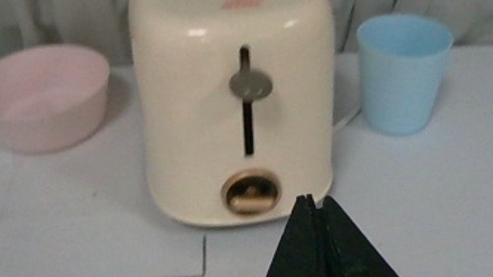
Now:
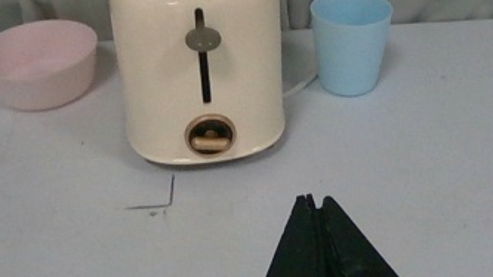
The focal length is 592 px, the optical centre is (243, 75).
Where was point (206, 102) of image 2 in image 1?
[248, 155]
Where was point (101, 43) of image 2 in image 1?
[114, 71]
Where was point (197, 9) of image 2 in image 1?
[242, 48]
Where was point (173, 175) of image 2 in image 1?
[205, 237]
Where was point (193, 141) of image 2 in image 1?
[231, 200]
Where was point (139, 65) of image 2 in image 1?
[168, 112]
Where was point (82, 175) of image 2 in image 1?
[96, 236]
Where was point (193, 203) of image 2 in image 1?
[231, 275]
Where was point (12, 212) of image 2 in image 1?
out of view
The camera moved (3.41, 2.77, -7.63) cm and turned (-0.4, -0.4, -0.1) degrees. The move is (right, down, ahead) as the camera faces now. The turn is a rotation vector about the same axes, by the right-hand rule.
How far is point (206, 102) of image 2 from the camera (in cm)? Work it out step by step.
In image 1: (248, 155)
Lens distortion: small
Without the rotation = (248, 155) rotated by (0.4, 0.4, 0.1) degrees = (252, 151)
Shift in y = 151 − 102 = 49 px
Pixels from centre = 151 − 75 = 76 px
Depth = (focal length × move down − pixels from centre × move ahead) ÷ shift = (592 × 2.77 − 76 × (-7.63)) ÷ 49 = (1639.84 − (-579.88)) ÷ 49 = 2219.72 ÷ 49 = 45.3 cm
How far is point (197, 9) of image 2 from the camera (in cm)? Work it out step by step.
In image 1: (242, 48)
Lens distortion: small
Without the rotation = (242, 48) rotated by (0.4, 0.4, 0.1) degrees = (246, 44)
Shift in x = 246 − 197 = 49 px
Pixels from centre = 246 − 243 = 3 px
Depth = (focal length × move right − pixels from centre × move ahead) ÷ shift = (592 × 3.41 − 3 × (-7.63)) ÷ 49 = (2018.72 − (-22.89)) ÷ 49 = 2041.61 ÷ 49 = 41.7 cm
